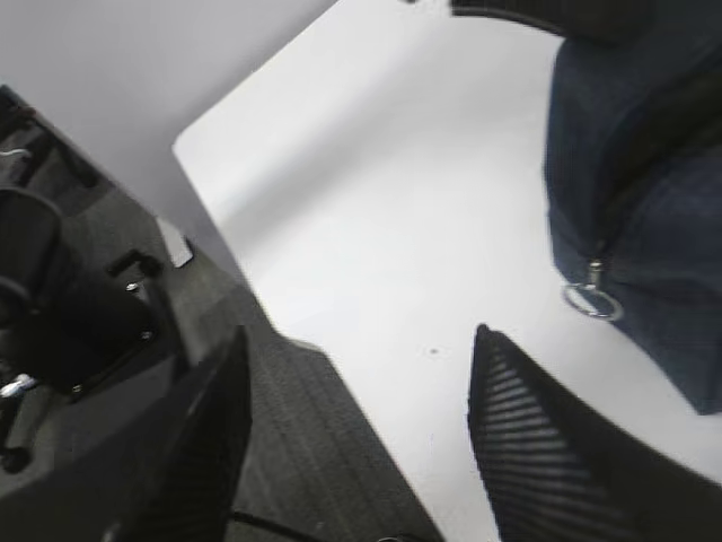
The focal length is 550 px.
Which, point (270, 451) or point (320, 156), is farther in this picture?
point (270, 451)

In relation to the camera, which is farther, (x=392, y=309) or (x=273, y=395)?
(x=273, y=395)

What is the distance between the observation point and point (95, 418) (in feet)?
1.60

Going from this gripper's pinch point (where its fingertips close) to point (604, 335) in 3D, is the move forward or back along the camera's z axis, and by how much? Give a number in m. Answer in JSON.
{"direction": "forward", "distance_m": 0.222}

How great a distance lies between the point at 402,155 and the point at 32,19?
1.367 feet

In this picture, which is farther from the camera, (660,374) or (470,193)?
(470,193)

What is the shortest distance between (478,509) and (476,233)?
0.20 m

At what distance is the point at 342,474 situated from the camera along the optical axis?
3.909ft

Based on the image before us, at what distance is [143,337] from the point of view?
534 mm

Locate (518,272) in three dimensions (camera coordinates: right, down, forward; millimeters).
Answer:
(111, 16, 396)

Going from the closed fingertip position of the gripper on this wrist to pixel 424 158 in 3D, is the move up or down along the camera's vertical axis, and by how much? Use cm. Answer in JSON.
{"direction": "up", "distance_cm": 10.9}

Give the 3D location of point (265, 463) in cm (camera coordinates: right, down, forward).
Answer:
(-22.8, 49.7, 129.8)

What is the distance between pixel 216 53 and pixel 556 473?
738mm

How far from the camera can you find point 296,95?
0.67 m

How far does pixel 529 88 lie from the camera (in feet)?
1.61

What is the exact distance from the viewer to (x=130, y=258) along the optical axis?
191.6 centimetres

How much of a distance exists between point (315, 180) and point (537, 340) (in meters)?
0.29

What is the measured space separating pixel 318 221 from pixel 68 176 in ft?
8.19

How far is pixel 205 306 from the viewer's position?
170.1 centimetres

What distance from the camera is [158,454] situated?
74mm

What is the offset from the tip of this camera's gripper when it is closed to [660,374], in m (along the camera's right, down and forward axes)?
(0.170, 0.045, 0.196)

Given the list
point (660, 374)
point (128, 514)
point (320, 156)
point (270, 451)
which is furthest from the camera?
point (270, 451)

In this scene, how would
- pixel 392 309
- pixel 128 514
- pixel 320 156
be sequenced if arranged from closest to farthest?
1. pixel 128 514
2. pixel 392 309
3. pixel 320 156

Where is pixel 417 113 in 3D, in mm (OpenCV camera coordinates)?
(53, -134, 543)

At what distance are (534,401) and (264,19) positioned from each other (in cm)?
74.5

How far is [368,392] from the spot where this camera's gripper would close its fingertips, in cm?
28.9

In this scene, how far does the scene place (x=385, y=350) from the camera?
0.41 metres
